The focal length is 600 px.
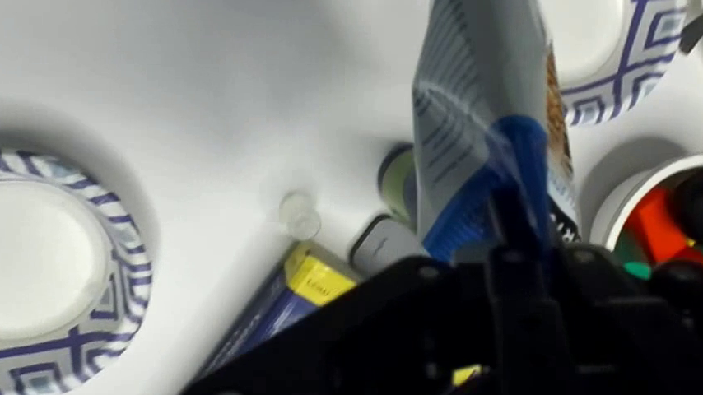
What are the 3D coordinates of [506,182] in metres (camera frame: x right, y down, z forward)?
(0.039, -0.004, 0.147)

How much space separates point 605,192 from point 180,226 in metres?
0.324

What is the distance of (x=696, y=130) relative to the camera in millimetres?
477

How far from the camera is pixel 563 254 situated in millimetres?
127

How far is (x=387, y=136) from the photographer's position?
1.358 feet

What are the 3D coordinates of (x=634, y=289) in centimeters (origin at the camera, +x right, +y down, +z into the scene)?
(5.3, 1.7, 10.9)

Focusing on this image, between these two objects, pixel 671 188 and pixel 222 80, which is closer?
pixel 222 80

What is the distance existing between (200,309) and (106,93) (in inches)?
6.04

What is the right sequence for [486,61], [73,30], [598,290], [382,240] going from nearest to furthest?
1. [598,290]
2. [486,61]
3. [73,30]
4. [382,240]

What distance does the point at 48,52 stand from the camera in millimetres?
354

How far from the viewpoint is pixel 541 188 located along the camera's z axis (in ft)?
0.465

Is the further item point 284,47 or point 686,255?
point 686,255

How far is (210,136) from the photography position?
388 millimetres

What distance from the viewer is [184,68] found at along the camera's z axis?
372 millimetres

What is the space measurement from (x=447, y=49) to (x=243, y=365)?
112 millimetres

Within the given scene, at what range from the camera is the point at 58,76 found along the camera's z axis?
359 mm

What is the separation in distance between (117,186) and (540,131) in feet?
0.995

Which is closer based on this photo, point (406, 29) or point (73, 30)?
point (73, 30)

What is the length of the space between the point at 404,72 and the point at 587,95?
13.8 centimetres

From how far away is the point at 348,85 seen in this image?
397 millimetres

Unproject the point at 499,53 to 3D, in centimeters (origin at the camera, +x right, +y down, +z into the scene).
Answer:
(3.9, -3.8, 15.7)

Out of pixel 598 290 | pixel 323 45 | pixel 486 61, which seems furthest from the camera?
pixel 323 45
